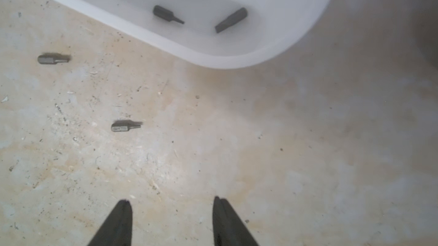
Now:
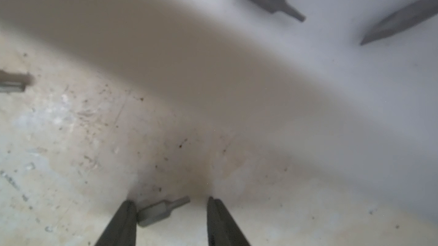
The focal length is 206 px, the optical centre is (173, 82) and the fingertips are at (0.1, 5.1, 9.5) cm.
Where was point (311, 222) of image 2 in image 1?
[220, 143]
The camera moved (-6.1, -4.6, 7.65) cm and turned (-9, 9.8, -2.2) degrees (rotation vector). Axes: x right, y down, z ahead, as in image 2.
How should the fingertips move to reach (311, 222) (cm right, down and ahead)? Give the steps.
Match in image 1: (220, 143)
Lens distortion: small
Corrected for the turn = (220, 143) rotated by (9, -9.8, 2.2) degrees = (181, 109)
Parallax in x = 181 − 311 = -130 px
Pixels from centre = 181 − 173 = 8 px
Depth = (focal length × move right − pixels from centre × move ahead) / parallax = (206 × (-6.1) − 8 × 7.65) / (-130) = (-1256.6 − 61.2) / (-130) = -1317.8 / (-130) = 10.1 cm
Right of the camera ≈ 6.7 cm
Down from the camera ≈ 6.4 cm
From the fingertips = (right, down, depth) − fingertips = (6.7, 6.4, 10.1) − (0.1, 5.1, 9.5) = (6.6, 1.3, 0.6) cm
If I closed now, would that point be between the fingertips? no
